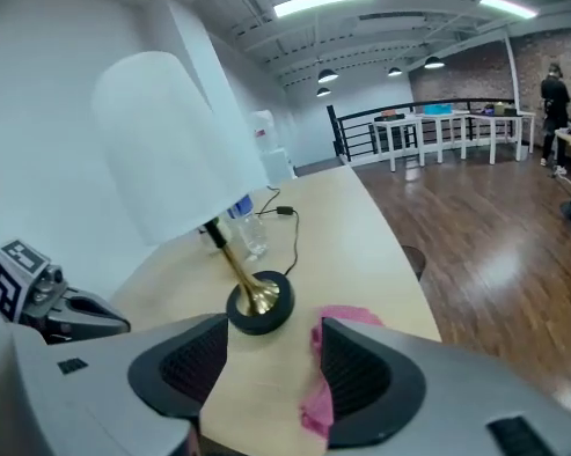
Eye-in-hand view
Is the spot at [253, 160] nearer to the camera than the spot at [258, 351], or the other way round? spot at [258, 351]
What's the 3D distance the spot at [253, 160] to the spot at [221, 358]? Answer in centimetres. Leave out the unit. 169.5
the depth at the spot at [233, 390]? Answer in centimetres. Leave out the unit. 18.0
